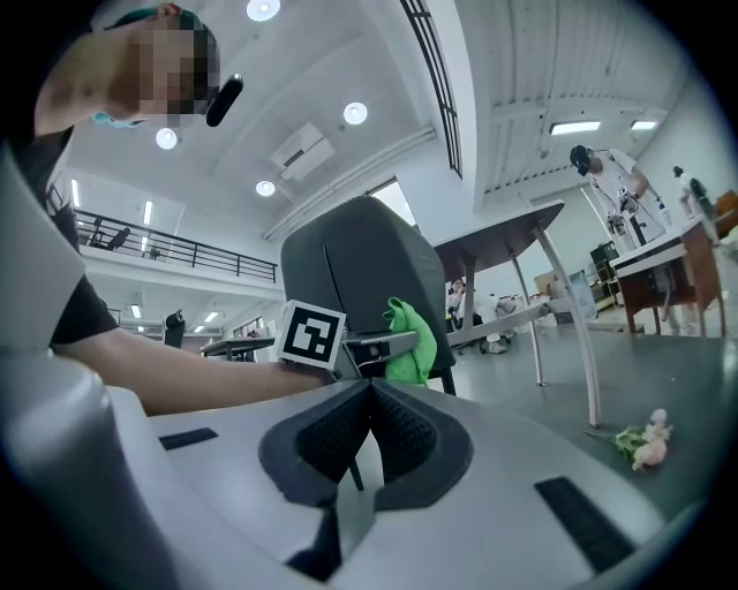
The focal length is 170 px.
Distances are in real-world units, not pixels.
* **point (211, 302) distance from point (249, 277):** 1.5 m.
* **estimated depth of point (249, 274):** 4.8 m.
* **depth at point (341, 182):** 4.5 m.
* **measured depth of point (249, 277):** 4.8 m.
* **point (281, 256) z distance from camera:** 0.5 m.
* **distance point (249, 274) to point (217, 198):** 2.7 m.
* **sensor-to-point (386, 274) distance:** 0.4 m.
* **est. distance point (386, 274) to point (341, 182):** 5.3 m.
